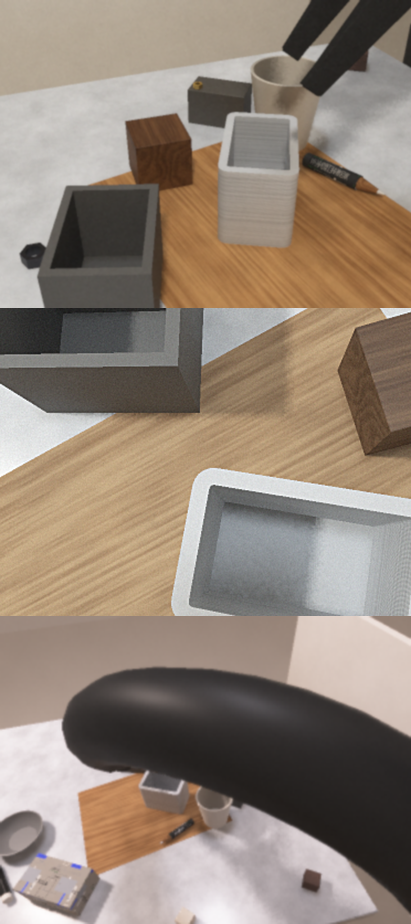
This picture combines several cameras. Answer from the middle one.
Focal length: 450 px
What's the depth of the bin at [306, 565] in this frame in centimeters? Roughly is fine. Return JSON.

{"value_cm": 24}

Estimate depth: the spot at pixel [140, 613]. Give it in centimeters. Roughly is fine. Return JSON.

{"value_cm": 25}

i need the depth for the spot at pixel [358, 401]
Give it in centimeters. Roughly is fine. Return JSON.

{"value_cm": 24}

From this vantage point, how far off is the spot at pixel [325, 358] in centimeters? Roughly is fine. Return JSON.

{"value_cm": 26}

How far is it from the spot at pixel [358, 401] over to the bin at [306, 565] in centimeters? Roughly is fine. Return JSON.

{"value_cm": 9}

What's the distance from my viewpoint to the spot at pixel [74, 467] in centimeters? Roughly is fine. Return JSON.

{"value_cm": 27}

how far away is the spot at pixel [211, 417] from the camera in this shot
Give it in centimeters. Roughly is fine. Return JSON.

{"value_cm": 27}

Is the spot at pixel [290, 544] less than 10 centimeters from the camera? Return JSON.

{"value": false}

